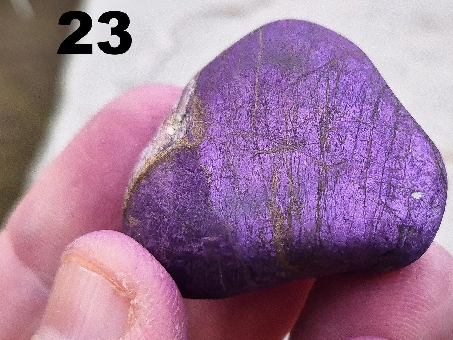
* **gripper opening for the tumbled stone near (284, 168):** 1.2 inches.
